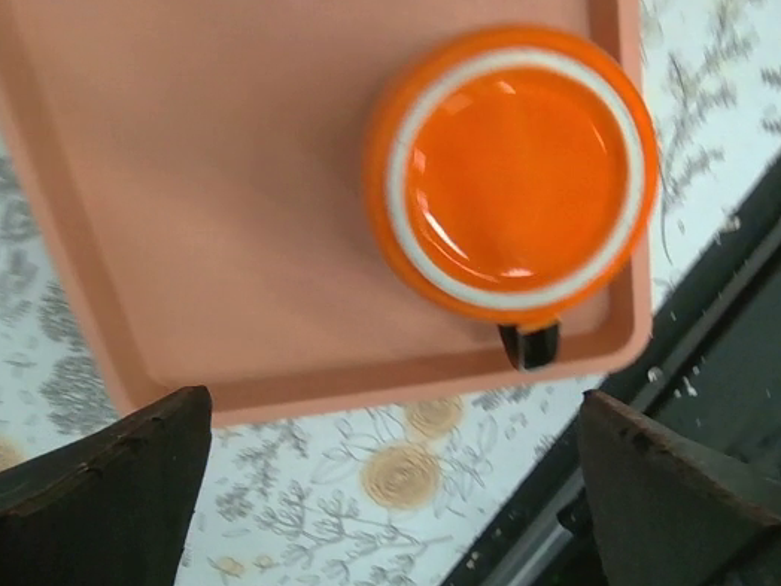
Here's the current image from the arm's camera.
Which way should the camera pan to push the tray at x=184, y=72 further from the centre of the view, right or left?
Right
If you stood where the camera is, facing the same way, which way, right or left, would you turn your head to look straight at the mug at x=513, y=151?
Right
